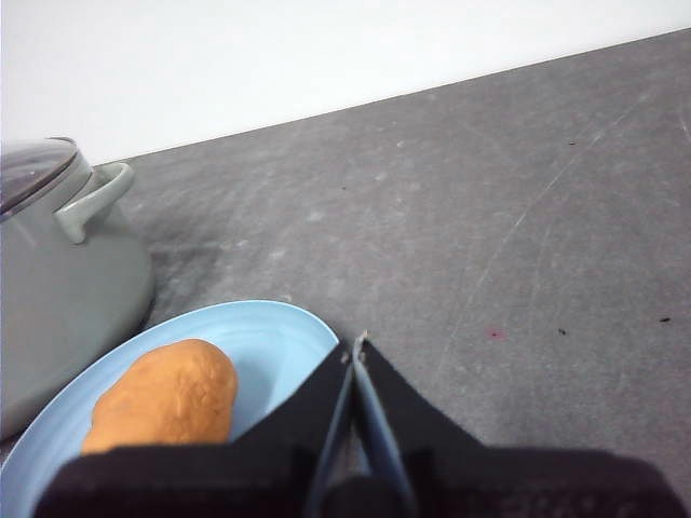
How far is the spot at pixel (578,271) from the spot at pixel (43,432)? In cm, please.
Roughly 34.2 centimetres.

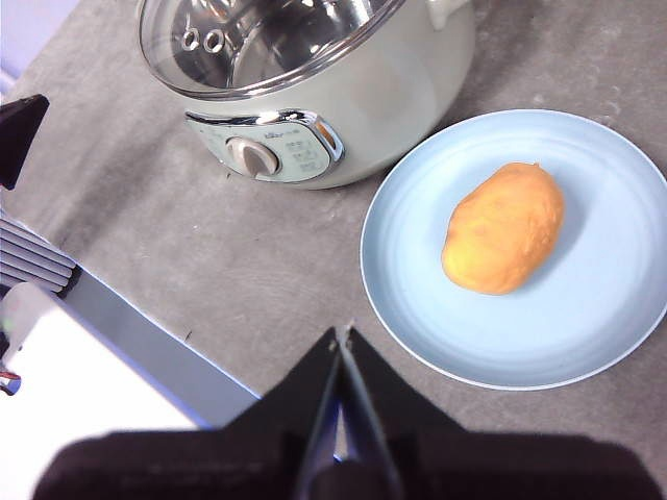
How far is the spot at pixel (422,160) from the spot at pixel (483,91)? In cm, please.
Roughly 9.0 centimetres.

